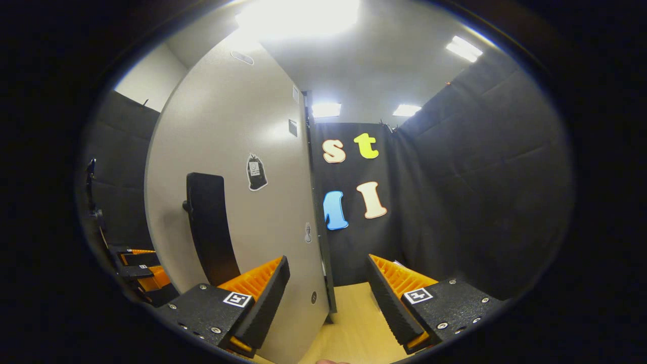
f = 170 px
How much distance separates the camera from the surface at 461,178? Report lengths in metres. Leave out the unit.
0.644
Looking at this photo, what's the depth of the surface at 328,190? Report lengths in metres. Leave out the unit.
1.137
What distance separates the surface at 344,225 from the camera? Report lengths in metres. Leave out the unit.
0.996
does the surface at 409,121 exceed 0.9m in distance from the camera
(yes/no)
yes
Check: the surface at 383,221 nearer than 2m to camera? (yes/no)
yes
